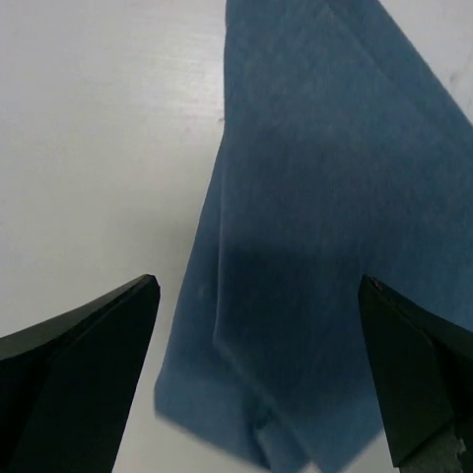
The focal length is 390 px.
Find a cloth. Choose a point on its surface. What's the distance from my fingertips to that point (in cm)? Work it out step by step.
Where the fingertips would meet: pixel (257, 285), depth ≈ 14.9 cm
Cloth: pixel (354, 171), depth ≈ 20.5 cm
Ahead = object depth − fingertip depth = 20.5 − 14.9 = 5.6 cm
Right of the fingertips ≈ 4.9 cm
Down from the fingertips ≈ -5.4 cm
Total distance = √(ahead² + right² + down²) = √(5.6² + 4.9² + (-5.4)²) = 9.2 cm
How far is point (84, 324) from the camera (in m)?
0.094
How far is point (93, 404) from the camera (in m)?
0.096
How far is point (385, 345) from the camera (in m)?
0.114
